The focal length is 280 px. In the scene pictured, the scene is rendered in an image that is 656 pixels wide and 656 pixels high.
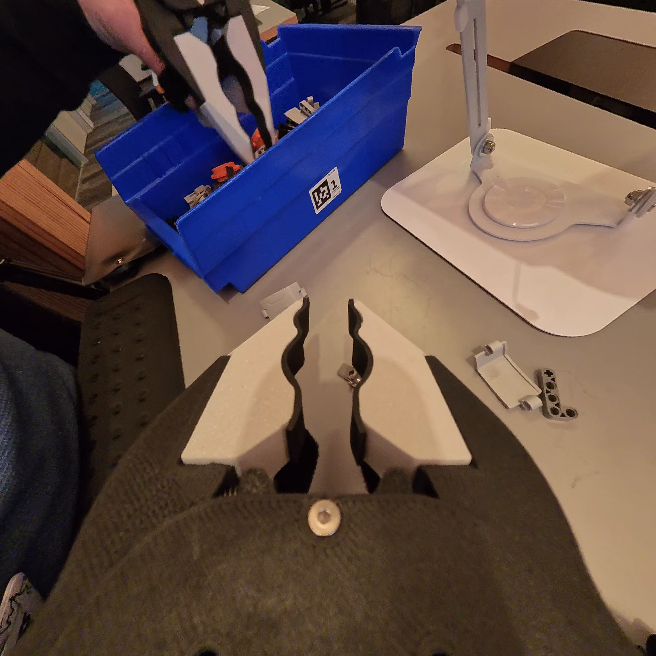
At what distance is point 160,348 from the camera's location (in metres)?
0.261

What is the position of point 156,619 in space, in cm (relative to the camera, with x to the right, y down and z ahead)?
(-2.4, 4.1, 3.9)

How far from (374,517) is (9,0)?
41.3 centimetres

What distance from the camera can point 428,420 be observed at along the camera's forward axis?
7.2 centimetres

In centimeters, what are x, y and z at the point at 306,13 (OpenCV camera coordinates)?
(-25.4, -374.3, 327.2)

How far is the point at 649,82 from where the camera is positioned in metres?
0.287

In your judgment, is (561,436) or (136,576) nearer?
(136,576)

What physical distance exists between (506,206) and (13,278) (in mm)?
590

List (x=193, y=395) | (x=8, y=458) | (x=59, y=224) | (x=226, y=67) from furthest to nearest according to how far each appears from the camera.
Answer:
(x=59, y=224) → (x=226, y=67) → (x=8, y=458) → (x=193, y=395)

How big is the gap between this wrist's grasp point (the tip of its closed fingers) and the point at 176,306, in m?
0.226

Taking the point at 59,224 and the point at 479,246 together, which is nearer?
the point at 479,246

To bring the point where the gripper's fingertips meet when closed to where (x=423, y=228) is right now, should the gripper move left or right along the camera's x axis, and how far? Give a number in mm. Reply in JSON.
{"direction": "right", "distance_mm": 92}

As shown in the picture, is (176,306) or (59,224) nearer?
(176,306)

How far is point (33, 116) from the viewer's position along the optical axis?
0.261m

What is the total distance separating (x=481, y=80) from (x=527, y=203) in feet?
0.341

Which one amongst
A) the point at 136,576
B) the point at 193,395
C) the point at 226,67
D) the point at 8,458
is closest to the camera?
the point at 136,576

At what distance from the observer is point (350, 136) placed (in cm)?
26.2

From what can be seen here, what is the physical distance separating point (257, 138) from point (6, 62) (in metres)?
0.214

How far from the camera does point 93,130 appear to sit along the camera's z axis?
3609 mm

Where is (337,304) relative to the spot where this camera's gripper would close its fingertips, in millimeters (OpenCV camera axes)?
(8, -7, 102)

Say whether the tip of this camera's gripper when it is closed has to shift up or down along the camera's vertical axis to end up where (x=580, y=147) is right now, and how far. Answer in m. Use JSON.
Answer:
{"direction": "up", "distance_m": 0.162}

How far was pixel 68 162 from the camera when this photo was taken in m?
3.108

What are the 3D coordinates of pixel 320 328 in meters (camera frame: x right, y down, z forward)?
(-0.007, 0.000, 0.247)

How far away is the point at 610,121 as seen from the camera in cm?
27.5

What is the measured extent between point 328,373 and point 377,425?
0.508ft

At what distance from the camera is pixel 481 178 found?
27.2cm

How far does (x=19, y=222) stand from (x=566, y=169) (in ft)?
2.426
